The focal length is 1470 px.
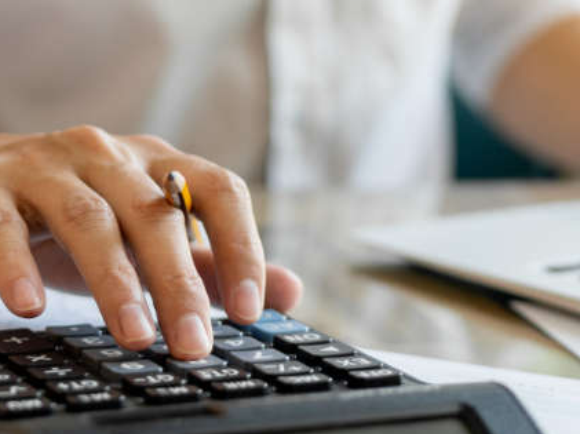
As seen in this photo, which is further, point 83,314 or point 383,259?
point 383,259

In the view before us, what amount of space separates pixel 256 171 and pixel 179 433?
0.84 metres

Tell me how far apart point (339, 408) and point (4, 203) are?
0.20 meters

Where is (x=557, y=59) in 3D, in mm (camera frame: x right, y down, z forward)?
(240, -141, 1317)

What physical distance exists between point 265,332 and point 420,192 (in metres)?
0.55

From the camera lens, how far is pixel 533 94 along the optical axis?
1333 millimetres

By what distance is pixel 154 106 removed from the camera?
1141 millimetres

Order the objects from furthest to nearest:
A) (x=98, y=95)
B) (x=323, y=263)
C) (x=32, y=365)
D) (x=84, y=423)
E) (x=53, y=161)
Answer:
1. (x=98, y=95)
2. (x=323, y=263)
3. (x=53, y=161)
4. (x=32, y=365)
5. (x=84, y=423)

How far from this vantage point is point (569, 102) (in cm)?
129

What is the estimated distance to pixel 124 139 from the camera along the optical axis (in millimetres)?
618

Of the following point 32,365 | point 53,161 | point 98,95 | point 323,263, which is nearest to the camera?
point 32,365

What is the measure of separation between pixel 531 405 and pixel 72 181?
19 centimetres

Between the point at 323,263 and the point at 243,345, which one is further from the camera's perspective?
the point at 323,263

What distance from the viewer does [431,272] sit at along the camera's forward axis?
0.78m

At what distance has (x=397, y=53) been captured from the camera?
50.5 inches

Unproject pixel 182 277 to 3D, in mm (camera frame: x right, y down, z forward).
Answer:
(-37, 21, 511)

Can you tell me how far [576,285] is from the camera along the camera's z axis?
705 mm

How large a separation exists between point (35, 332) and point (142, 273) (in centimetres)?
4

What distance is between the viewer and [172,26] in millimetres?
1115

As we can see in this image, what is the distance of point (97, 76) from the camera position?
3.74 feet

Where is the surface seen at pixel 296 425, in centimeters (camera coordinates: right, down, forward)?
(0, 6, 40)

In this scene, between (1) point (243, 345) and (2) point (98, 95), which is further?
(2) point (98, 95)

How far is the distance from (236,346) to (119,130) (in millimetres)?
677
